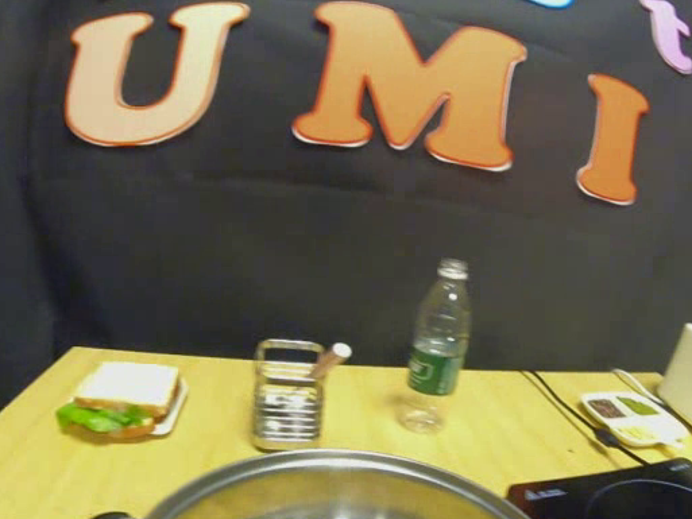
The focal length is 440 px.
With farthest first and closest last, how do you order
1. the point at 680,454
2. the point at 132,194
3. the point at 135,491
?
the point at 132,194, the point at 680,454, the point at 135,491

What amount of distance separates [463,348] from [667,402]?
0.448 meters

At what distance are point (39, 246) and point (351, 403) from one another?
0.675 metres

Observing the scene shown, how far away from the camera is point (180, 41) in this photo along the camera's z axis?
609mm

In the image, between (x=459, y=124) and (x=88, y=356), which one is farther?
(x=459, y=124)

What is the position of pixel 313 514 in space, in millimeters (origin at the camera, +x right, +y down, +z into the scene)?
(-26, 219, 275)

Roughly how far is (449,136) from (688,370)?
59.8cm

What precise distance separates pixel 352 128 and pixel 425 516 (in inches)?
24.57

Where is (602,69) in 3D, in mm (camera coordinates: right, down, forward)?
(493, -460, 672)

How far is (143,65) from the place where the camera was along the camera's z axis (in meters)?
0.615

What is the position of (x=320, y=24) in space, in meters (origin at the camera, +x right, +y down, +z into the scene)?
(-0.042, -0.454, 0.626)

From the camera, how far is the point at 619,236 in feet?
2.501

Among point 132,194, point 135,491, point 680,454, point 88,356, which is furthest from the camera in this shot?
point 132,194

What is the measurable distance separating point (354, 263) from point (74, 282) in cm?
52.8

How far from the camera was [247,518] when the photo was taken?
254 mm

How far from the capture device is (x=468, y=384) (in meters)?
0.623

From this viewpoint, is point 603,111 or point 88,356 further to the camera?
point 603,111

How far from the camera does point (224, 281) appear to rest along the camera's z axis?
2.391ft

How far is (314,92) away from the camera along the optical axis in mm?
660

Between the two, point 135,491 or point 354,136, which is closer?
point 135,491

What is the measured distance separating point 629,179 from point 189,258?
2.828 feet

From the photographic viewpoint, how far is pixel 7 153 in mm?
612

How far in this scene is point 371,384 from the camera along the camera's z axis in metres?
0.602
